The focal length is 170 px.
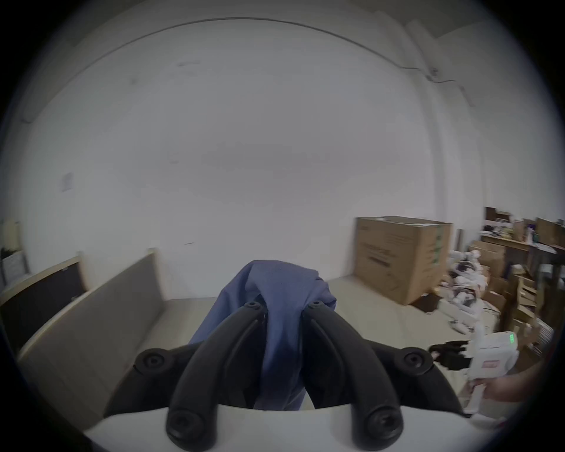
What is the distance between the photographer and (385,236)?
99.6 cm

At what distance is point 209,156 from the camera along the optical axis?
982 mm

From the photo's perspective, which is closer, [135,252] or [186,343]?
[186,343]

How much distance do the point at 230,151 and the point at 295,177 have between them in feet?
1.590

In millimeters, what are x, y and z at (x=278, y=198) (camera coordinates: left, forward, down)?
(30, 1124, -192)

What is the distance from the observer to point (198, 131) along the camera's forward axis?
0.938m

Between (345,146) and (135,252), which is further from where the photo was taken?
(345,146)

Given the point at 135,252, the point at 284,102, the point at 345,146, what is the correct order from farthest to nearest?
the point at 345,146 > the point at 284,102 > the point at 135,252

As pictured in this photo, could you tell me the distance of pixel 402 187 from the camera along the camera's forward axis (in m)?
1.388

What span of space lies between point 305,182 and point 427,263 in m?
0.994

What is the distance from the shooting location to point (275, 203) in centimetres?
112.4

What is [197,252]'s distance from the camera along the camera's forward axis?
1024mm

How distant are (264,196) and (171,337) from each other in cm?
102.6

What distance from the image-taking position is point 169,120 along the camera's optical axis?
0.868 metres

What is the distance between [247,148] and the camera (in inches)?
40.83

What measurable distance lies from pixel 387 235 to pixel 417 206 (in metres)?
1.000

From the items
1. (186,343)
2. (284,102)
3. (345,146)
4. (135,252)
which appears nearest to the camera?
(186,343)

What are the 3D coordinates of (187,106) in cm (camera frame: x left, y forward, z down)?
(69.4, 88.6, -88.1)

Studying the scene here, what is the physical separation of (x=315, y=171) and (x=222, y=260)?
910 millimetres

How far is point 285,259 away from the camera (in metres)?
1.183

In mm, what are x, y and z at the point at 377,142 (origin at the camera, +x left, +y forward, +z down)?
(-884, 1271, -781)

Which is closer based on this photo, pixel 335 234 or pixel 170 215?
pixel 170 215

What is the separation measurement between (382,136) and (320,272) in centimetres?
140.6
